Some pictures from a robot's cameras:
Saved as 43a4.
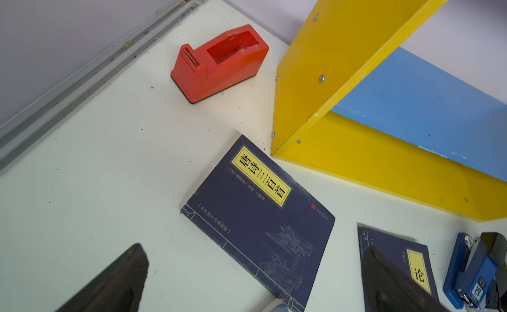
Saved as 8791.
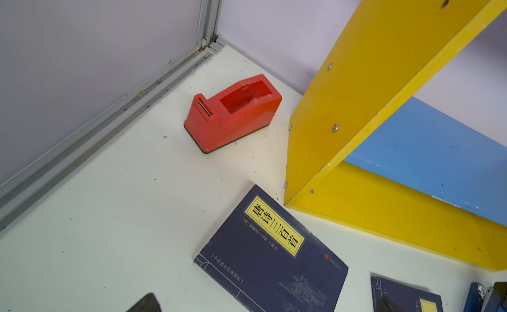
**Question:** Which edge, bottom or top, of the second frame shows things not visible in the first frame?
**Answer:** Top.

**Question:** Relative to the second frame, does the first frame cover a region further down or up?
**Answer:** Down.

